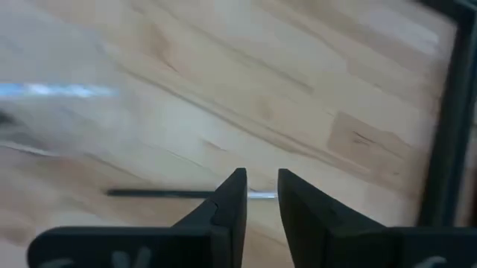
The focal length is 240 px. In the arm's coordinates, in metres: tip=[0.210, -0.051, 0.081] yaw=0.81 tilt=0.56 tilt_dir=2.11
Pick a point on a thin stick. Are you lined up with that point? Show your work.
Thin stick: pixel (171, 194)
Spot straight below the gripper: (231, 177)
Gap right in the picture ≈ -0.050 m
Gap up in the picture ≈ -0.014 m
Picture right, in the arm's axes = (cos(yaw), sin(yaw)) = (cos(0.81), sin(0.81)) = (0.689, 0.724)
Picture up, in the arm's axes = (-sin(yaw), cos(yaw)) = (-0.724, 0.689)
Move = gap right * picture right + gap up * picture up = -0.050 * (0.689, 0.724) + (-0.014) * (-0.724, 0.689) = (-0.024, -0.046) m
Target = tip + move = (0.210, -0.051) + (-0.024, -0.046) = (0.186, -0.097) m
Length of the move = sqrt((-0.024)^2 + (-0.046)^2) = 0.052 m
Lined up (within 0.02 m)? 0.052 >= 0.02, so no
